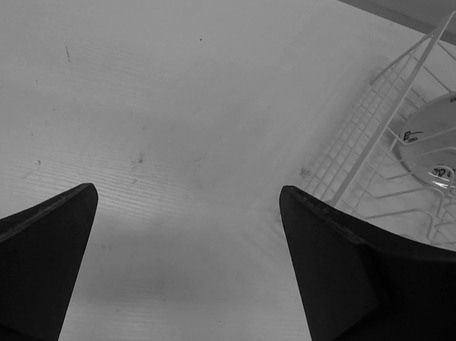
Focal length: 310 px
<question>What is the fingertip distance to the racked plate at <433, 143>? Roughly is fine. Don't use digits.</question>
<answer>Thirty-six centimetres</answer>
